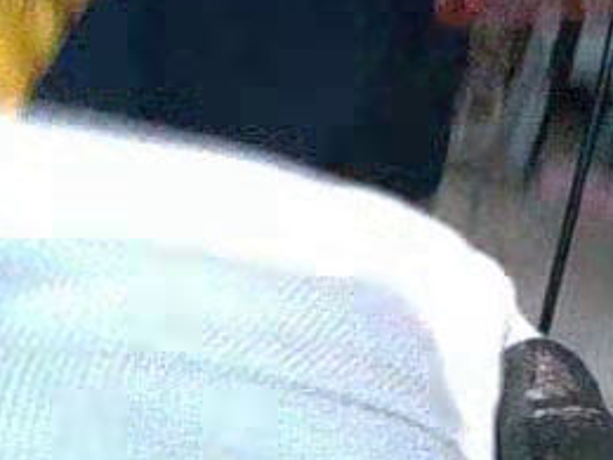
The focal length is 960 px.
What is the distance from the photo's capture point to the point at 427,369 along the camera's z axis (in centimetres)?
7.5

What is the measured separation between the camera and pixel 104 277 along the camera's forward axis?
7.9cm

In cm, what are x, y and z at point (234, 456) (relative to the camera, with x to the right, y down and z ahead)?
(-0.5, 1.6, 6.6)

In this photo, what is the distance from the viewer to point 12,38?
0.66 meters

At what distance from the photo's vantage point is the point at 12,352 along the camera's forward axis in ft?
0.23

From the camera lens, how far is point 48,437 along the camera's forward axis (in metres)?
0.07

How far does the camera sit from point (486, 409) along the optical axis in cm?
7.4

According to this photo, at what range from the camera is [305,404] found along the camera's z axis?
0.230ft

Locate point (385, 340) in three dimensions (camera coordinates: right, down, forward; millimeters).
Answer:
(6, 9, 76)

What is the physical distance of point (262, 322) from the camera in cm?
7.6

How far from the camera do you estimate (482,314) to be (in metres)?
0.08
